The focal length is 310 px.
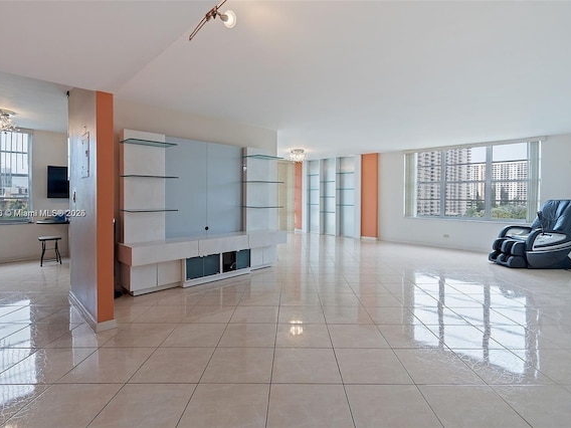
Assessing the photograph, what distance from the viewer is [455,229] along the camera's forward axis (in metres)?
8.67

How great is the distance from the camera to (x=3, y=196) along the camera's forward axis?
6473 mm

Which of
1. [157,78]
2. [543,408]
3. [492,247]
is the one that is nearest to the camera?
[543,408]

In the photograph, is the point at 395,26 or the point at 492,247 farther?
the point at 492,247

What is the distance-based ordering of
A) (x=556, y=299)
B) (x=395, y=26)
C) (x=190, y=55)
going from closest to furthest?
(x=395, y=26), (x=190, y=55), (x=556, y=299)

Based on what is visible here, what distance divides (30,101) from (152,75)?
2646 mm

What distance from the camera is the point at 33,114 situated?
17.8ft

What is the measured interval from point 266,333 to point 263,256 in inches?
115

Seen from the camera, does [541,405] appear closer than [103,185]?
Yes

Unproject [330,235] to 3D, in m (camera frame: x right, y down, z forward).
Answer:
(1.64, 0.80, 11.46)

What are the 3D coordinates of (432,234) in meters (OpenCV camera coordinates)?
(4.29, 0.60, 9.13)

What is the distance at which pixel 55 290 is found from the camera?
4.59 metres

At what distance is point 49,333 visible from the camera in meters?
3.13

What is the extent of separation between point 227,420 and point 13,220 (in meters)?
7.37

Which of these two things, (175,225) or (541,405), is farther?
(175,225)

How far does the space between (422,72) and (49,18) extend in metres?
3.56

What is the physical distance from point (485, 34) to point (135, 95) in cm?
420

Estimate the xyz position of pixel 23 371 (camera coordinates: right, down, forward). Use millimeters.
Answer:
(-2077, 1248, 2404)

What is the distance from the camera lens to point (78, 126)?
374cm

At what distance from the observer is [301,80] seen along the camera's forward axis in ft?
12.7

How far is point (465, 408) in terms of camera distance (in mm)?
2059

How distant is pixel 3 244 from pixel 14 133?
239 centimetres

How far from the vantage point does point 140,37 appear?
2172 millimetres
